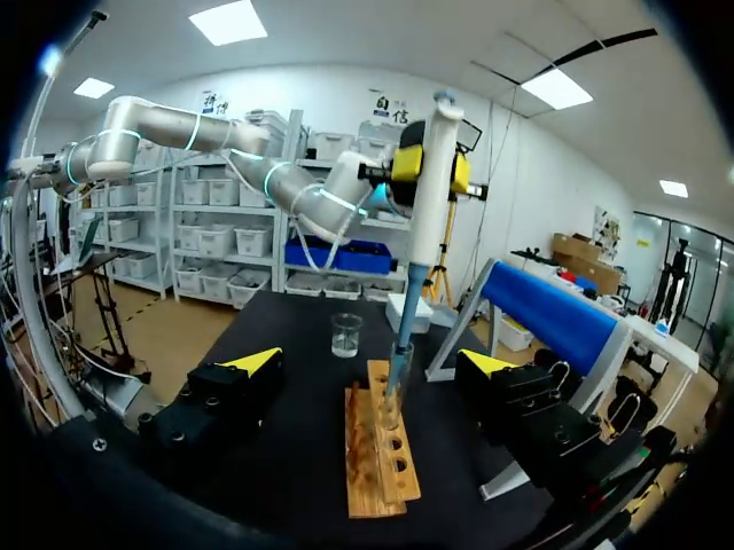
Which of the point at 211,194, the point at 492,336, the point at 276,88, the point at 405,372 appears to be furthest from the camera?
the point at 276,88

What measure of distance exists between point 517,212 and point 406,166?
2.994m

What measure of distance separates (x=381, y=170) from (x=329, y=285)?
2.018 m

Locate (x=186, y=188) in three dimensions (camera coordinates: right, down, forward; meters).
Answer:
(-1.712, -0.735, 1.658)

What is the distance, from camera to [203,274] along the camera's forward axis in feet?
5.985

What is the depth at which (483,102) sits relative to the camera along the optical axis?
2.127 meters

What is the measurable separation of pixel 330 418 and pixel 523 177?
3.159m

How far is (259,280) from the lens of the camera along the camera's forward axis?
204.2cm

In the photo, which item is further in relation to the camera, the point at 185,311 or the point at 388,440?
the point at 185,311

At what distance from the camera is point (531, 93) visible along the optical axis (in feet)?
5.325

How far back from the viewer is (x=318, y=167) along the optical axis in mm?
2074

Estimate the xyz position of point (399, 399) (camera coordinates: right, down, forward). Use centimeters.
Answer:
(2.9, 13.9, 22.9)

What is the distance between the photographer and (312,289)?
205.8cm

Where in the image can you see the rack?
(379, 453)

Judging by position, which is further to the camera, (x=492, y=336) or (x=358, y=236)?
(x=358, y=236)

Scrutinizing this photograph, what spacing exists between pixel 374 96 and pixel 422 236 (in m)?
2.559

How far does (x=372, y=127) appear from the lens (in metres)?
2.135

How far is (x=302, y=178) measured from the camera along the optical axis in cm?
46.9
